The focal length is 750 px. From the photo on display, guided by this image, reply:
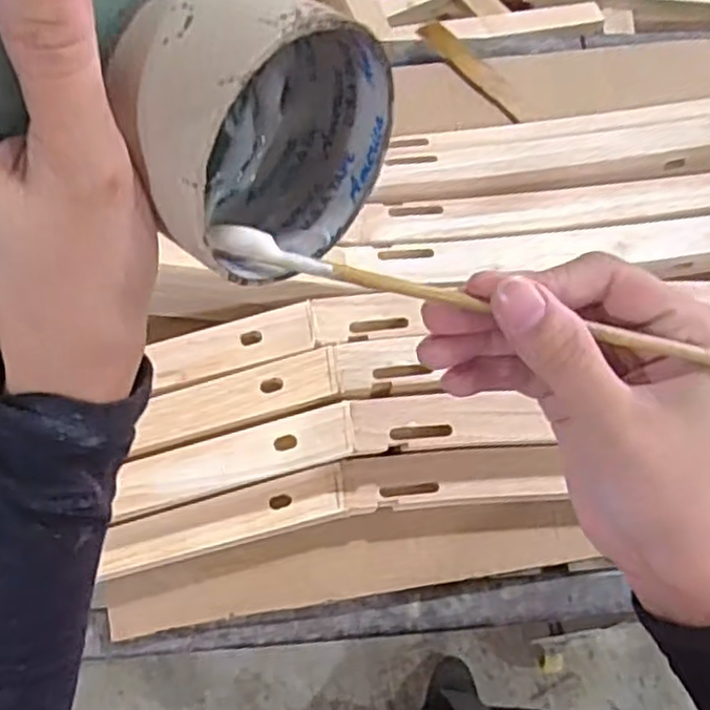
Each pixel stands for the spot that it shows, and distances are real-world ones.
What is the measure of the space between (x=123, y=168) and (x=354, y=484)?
48.0 centimetres

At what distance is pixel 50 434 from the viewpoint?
0.220m

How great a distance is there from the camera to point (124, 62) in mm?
199

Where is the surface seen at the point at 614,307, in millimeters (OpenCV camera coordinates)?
(88, -16, 256)

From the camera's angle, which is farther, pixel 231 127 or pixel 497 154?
pixel 497 154

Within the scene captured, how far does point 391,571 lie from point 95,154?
1.831 ft

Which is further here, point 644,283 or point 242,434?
point 242,434

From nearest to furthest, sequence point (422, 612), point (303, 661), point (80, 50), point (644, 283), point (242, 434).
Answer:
1. point (80, 50)
2. point (644, 283)
3. point (242, 434)
4. point (422, 612)
5. point (303, 661)

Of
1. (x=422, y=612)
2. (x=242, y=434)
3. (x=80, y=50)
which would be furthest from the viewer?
(x=422, y=612)

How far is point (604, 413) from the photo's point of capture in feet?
0.777

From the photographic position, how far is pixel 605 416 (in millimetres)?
237

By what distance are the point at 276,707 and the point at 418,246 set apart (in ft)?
3.062

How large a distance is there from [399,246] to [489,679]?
3.064 feet

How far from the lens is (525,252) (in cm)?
68.5

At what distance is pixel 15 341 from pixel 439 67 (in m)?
0.756

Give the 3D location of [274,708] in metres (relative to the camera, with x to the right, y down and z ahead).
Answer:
(-0.137, 0.600, 1.271)

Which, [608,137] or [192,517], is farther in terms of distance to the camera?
[608,137]

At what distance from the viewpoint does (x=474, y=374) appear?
26.8cm

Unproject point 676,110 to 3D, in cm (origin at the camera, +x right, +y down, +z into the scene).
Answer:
(34.3, -26.1, 80.7)

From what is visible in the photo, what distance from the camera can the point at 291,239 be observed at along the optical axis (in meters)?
0.257

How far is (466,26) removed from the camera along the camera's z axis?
1.348 meters

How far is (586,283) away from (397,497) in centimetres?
42.7

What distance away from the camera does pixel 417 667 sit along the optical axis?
130.7cm
